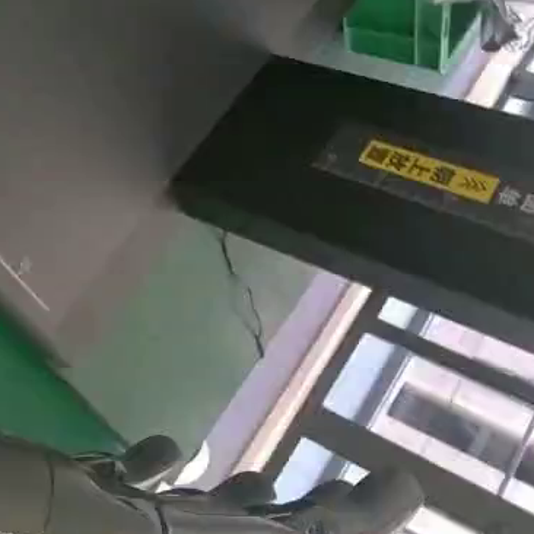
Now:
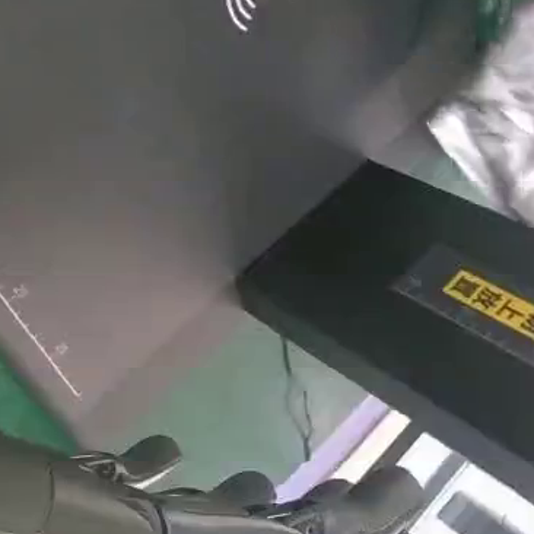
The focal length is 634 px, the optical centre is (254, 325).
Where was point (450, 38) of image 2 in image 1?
out of view
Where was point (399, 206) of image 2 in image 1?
[308, 93]
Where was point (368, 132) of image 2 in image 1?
[270, 29]
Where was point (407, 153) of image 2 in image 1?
[309, 43]
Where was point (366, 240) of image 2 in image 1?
[284, 128]
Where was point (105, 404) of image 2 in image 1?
[72, 317]
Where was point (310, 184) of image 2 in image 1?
[223, 84]
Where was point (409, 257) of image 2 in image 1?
[324, 137]
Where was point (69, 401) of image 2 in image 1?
[39, 317]
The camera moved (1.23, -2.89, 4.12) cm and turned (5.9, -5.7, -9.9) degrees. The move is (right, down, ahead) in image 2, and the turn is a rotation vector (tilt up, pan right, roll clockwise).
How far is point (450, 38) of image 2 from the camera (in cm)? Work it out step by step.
Same point in image 1: out of view, so can't triangulate
Depth by eye ~ 45.1 cm
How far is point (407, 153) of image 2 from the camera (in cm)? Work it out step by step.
Same point in image 1: (309, 43)
Lens distortion: small
Without the rotation = (309, 43) rotated by (-5.9, 5.7, 9.9) degrees = (411, 132)
Shift in y = 132 - 153 = -21 px
Pixels from centre = 132 - 325 = -193 px
Depth = (focal length * move down - pixels from centre * move ahead) / shift = (634 * (-2.89) - (-193) * 4.12) / (-21) = (-1832.26 - (-795.16)) / (-21) = -1037.1 / (-21) = 49.4 cm
